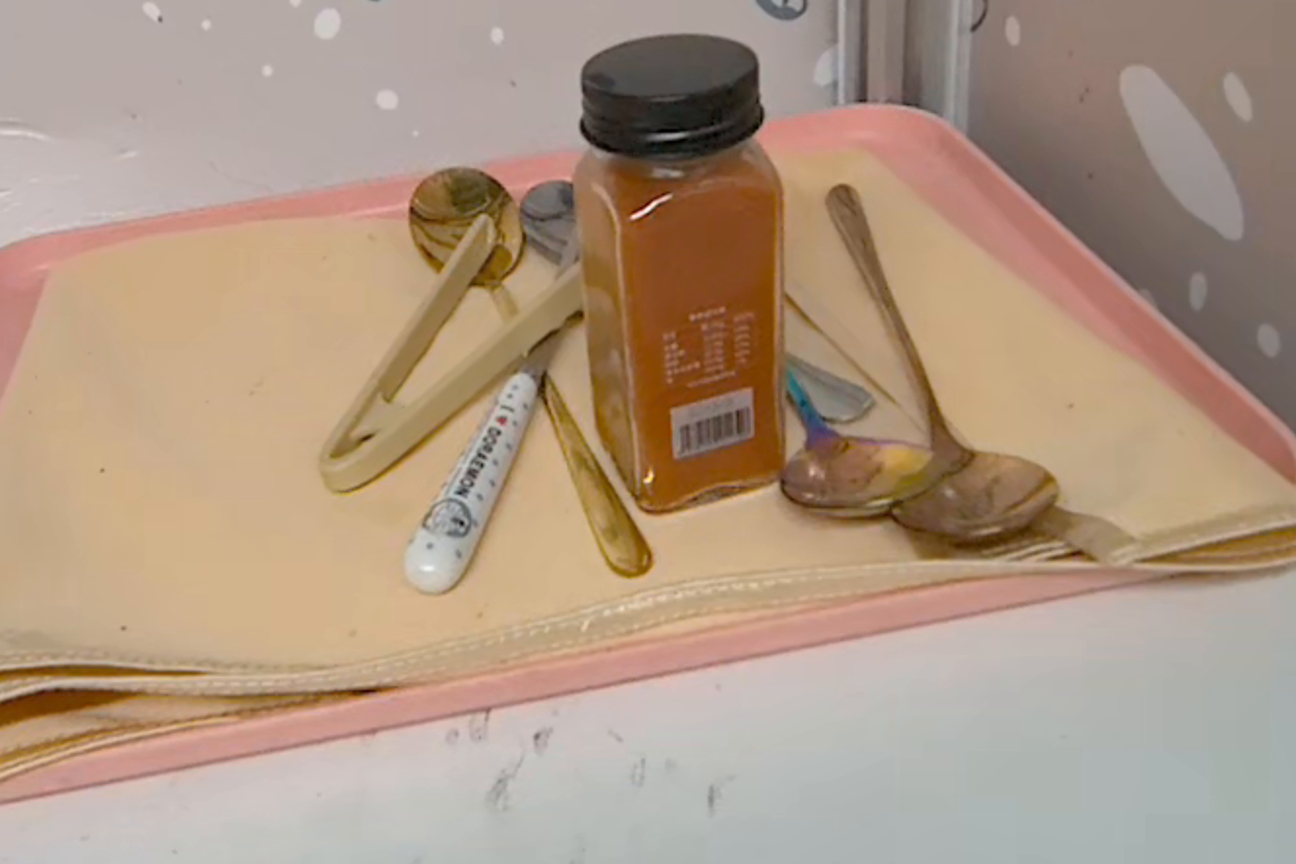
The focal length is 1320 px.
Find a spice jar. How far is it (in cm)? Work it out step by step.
Position in the image: (669, 184)
Opposite edges: (669, 35), (698, 501)
Span in pixels = √((698 − 669)² + (501 − 35)²) = 467 px
Actual span ≈ 11.2 cm
Depth = focal length × actual span ÷ span in pixels = 1320 × 11.2 ÷ 467 = 31.7 cm
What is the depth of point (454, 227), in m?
0.467
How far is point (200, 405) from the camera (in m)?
0.405
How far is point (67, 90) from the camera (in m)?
0.501
